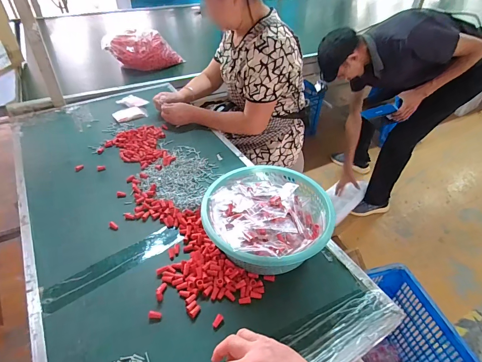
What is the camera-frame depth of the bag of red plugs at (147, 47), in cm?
141.3
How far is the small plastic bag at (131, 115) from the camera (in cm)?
112.1
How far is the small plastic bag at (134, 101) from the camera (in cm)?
117.6
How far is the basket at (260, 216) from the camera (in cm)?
67.4
